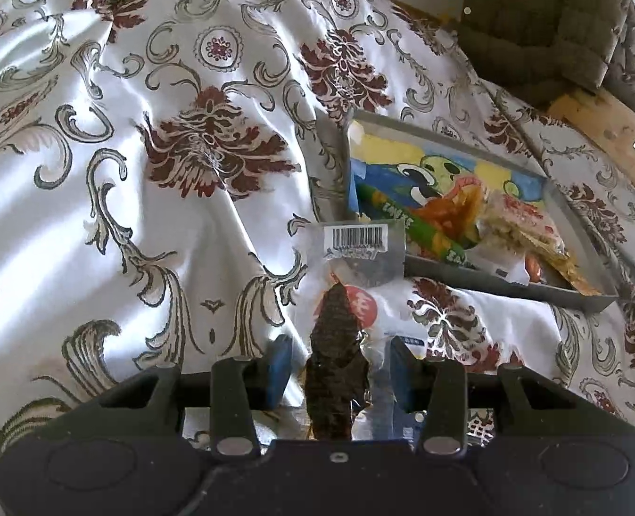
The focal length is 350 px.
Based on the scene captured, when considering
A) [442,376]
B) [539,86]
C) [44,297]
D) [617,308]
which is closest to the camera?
[442,376]

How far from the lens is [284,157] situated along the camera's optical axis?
12.29 inches

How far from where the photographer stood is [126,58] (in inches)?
13.05

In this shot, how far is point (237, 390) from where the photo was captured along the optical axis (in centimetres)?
7.9

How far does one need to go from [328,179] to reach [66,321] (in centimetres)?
29.9

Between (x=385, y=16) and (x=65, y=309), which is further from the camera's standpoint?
(x=385, y=16)

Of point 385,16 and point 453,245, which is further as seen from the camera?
point 385,16

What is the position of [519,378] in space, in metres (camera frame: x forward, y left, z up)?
(0.081, -0.055, -0.033)

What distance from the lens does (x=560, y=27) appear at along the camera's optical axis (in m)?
0.534

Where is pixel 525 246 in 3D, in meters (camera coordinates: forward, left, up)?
(0.268, -0.180, 0.010)

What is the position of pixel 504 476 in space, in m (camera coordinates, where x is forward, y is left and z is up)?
(0.047, -0.032, -0.039)

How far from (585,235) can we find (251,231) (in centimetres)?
45.7

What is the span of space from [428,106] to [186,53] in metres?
0.395

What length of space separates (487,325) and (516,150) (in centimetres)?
45.6

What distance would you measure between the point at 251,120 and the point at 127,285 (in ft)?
0.776

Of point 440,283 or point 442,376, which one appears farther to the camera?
point 440,283

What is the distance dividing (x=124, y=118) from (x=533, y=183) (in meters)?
0.571

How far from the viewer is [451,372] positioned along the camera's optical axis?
0.283 feet

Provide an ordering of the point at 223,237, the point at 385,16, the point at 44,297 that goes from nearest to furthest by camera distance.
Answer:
the point at 44,297, the point at 223,237, the point at 385,16

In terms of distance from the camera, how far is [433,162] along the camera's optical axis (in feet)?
1.501

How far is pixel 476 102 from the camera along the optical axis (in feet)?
2.064

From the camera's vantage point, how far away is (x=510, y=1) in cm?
59.3

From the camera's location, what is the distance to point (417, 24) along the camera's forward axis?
58.2 cm
